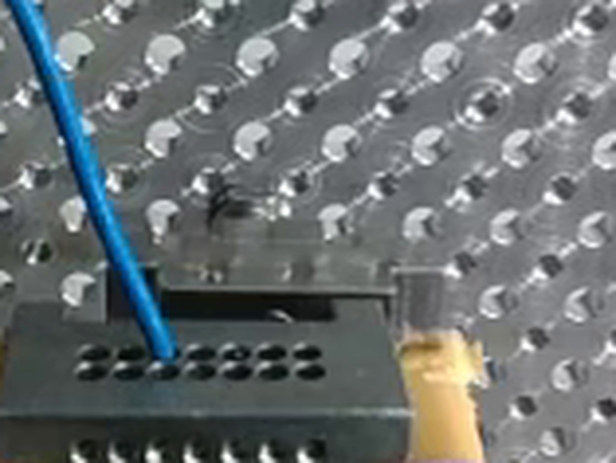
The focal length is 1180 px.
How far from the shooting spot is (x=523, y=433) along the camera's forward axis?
306mm

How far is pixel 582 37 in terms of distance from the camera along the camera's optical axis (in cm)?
25.9

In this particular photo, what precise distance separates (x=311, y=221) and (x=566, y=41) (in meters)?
0.068

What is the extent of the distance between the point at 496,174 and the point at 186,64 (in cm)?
7.5

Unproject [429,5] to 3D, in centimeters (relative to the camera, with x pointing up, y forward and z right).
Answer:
(4.8, 25.3, 2.6)

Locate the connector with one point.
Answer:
[205, 394]

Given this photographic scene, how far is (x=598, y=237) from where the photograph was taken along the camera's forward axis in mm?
283

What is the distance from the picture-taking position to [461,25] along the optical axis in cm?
25.6

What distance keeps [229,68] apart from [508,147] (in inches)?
2.62

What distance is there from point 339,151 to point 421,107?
0.068 feet

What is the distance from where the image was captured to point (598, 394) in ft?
0.992

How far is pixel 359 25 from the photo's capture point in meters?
0.254

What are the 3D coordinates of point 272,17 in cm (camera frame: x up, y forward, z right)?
(4.6, 25.2, -0.8)

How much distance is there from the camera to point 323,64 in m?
0.257

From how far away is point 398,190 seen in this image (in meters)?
0.273
